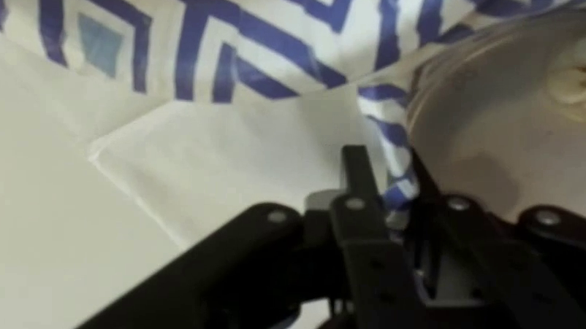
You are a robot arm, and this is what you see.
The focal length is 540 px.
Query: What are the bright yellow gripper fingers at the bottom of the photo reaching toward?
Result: The gripper fingers are black, not yellow, and they reach toward a narrow patterned item.
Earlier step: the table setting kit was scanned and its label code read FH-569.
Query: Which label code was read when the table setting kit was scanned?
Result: The label code read from the table setting kit was FH-569.
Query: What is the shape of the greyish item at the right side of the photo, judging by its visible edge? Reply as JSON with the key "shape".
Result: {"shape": "round"}
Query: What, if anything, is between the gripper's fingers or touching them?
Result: A narrow item with a blue and white pattern is at the gripper's fingers.
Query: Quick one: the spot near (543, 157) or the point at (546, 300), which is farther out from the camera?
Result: spot near (543, 157)
